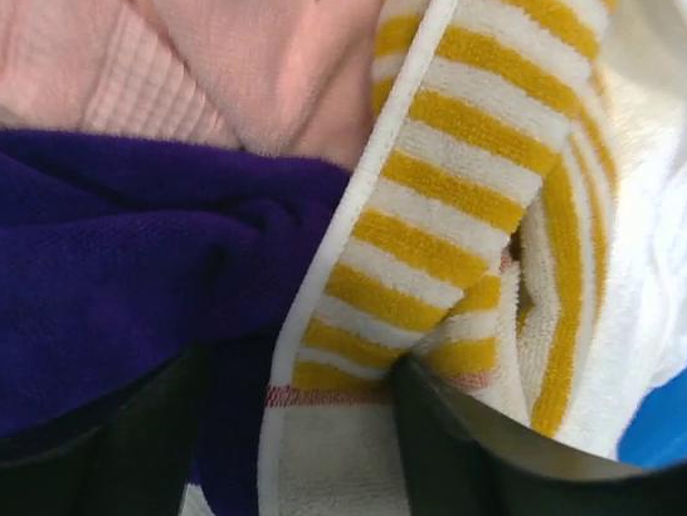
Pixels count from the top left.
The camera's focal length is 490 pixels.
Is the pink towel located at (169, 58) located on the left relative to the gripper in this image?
yes
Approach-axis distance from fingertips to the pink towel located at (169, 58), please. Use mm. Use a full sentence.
The axial distance from the jaws to the pink towel located at (169, 58) is 37 mm.
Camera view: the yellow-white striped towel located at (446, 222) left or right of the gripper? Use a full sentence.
To reach the yellow-white striped towel located at (446, 222), the hand has to go right.
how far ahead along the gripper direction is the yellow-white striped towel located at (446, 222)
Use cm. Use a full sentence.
Only counting the approach direction, the yellow-white striped towel located at (446, 222) is forward of the fingertip plane by 0.6 cm.
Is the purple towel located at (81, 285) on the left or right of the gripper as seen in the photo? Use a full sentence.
To reach the purple towel located at (81, 285), the hand has to go left.
